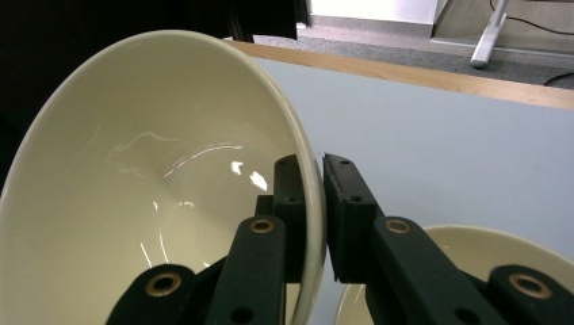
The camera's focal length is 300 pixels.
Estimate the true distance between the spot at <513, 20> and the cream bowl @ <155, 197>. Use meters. 2.124 metres
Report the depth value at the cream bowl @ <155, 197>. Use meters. 0.186 metres
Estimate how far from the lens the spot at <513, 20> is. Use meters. 1.620 metres
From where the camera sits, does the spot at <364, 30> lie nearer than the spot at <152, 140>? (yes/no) no
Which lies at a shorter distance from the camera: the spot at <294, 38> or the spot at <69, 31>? the spot at <69, 31>
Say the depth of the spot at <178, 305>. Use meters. 0.052 metres
